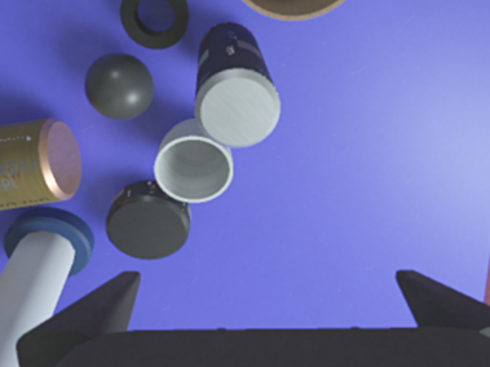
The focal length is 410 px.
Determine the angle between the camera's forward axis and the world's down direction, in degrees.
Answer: 35°
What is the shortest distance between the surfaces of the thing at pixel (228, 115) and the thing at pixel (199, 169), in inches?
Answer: 1.3 inches
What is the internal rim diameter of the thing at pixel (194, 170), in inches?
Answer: 2.4 inches
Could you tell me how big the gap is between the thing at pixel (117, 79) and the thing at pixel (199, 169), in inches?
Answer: 1.1 inches
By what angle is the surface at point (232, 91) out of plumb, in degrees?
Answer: 90°
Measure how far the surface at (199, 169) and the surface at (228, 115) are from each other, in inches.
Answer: 6.4 inches
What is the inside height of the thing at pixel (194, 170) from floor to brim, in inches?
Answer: 2.2 inches
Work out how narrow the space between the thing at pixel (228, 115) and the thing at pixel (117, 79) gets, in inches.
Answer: 1.6 inches
